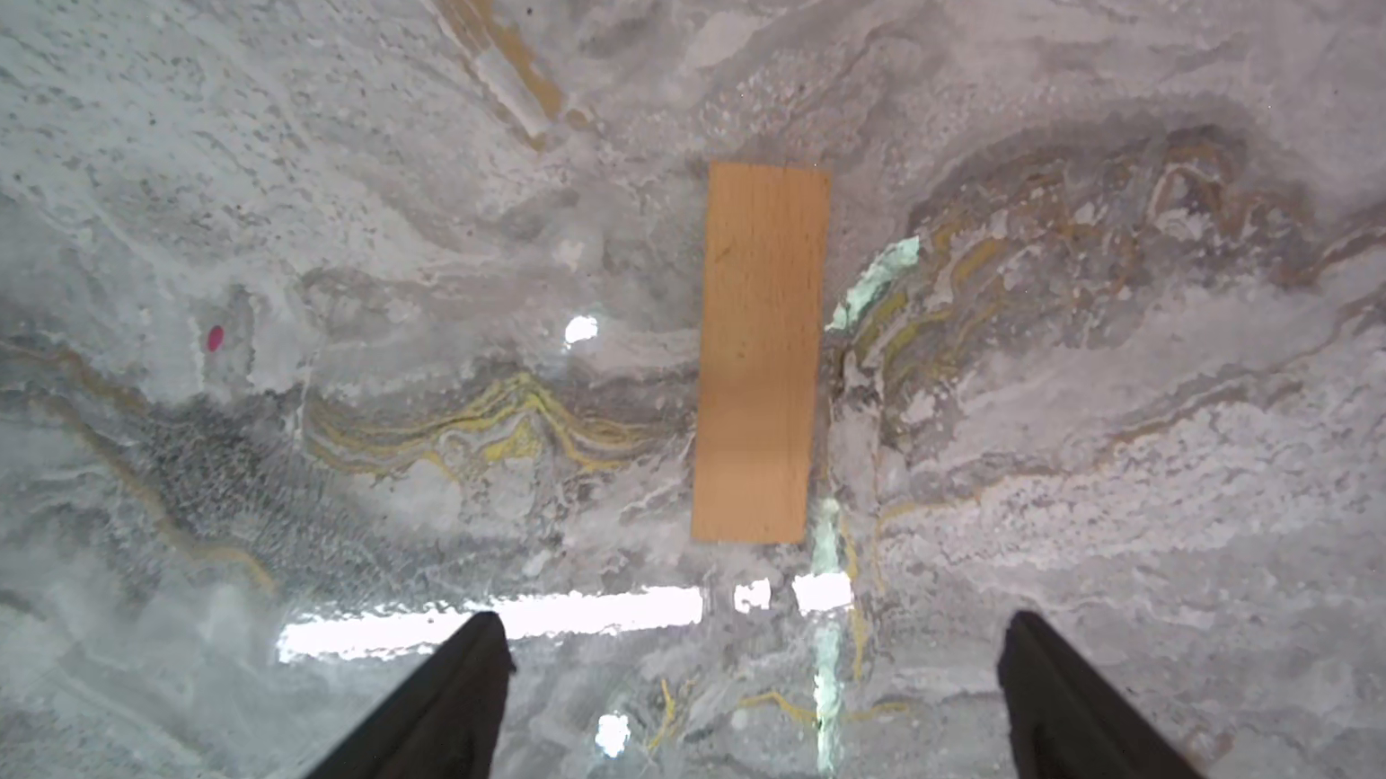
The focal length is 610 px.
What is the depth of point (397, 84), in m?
0.127
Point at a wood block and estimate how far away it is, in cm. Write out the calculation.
Location: (767, 222)
Edges: (700, 351), (817, 357)
Span in the image = √((817 − 700)² + (357 − 351)²) = 117 px
Real span ≈ 2.4 cm
Distance from the camera = focal length × real span / span in the image = 610 × 2.4 / 117 = 12.5 cm
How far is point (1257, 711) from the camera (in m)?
0.162
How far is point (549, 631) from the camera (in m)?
0.145
